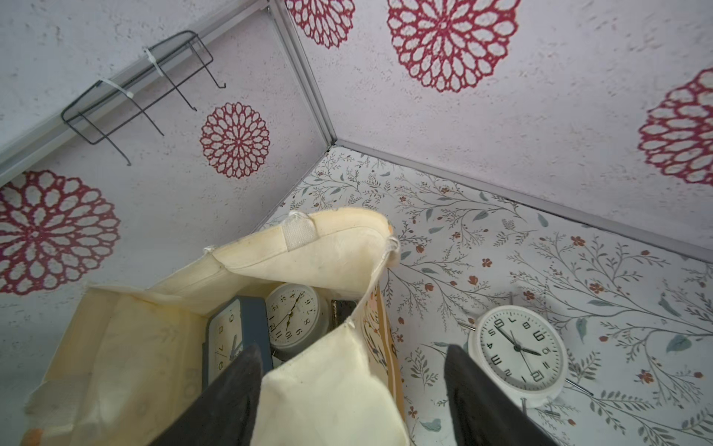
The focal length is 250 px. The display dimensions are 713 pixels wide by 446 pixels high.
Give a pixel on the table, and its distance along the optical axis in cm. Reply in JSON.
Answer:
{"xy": [579, 251], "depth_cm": 40.7}

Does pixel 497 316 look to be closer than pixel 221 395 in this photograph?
No

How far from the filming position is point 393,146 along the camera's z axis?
2.209 feet

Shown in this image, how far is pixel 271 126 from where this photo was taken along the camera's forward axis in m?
0.669

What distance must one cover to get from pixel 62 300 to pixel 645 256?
100.7 centimetres

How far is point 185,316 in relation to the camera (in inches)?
13.88

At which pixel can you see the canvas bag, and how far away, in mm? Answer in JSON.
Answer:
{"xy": [332, 386], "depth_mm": 195}

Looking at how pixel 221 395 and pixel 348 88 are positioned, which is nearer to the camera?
pixel 221 395

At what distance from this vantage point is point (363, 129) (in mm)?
705

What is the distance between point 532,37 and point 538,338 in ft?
1.227

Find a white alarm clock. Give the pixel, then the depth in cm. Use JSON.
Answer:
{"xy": [518, 349], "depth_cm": 32.5}

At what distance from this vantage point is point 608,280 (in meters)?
0.374

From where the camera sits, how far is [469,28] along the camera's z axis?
1.222 feet

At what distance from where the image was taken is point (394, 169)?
640 mm

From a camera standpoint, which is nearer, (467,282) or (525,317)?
(525,317)

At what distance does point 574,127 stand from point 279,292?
20.80 inches

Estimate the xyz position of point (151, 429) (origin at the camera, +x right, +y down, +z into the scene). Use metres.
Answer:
(-0.227, 0.221, 0.280)

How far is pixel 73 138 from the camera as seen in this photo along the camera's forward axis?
1.362ft

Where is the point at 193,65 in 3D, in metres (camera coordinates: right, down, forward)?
(-0.316, -0.282, 0.491)

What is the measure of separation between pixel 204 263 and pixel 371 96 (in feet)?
1.629
